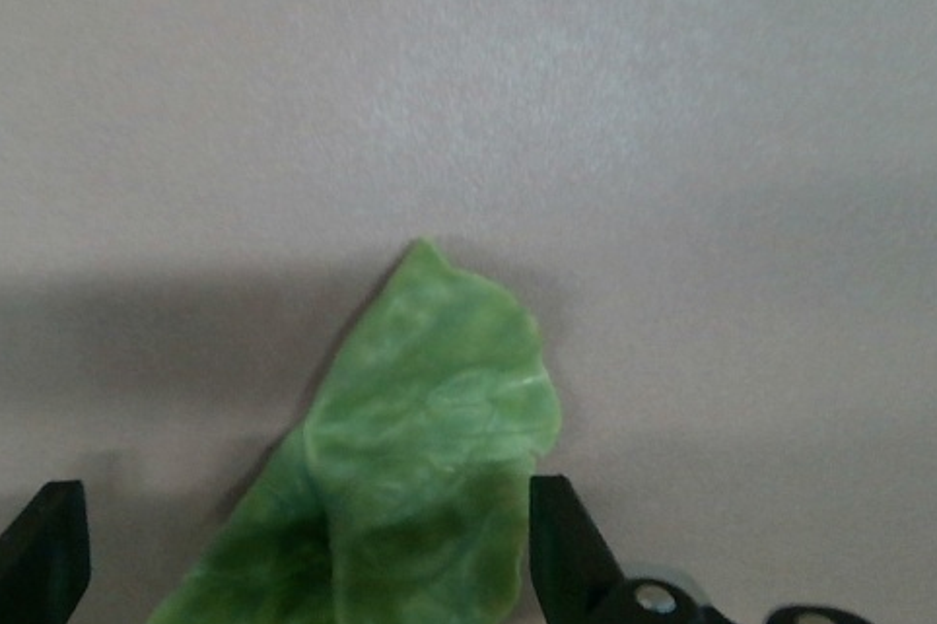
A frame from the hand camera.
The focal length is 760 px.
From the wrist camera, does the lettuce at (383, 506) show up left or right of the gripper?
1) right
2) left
1
